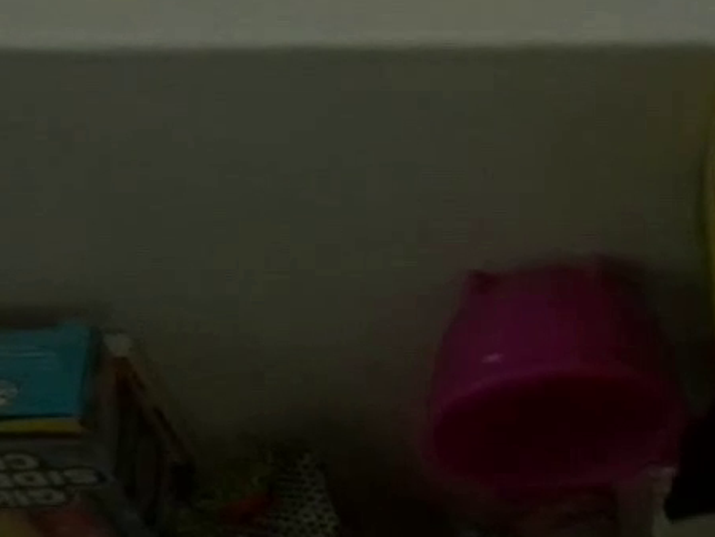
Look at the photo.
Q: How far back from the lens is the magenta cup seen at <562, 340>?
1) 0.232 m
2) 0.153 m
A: 1)
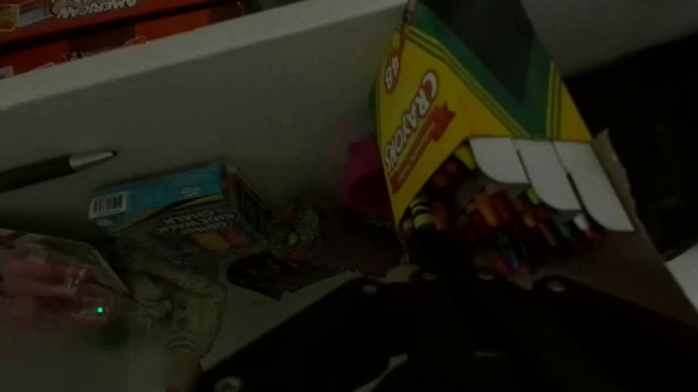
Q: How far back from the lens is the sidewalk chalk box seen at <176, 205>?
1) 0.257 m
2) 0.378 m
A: 1)
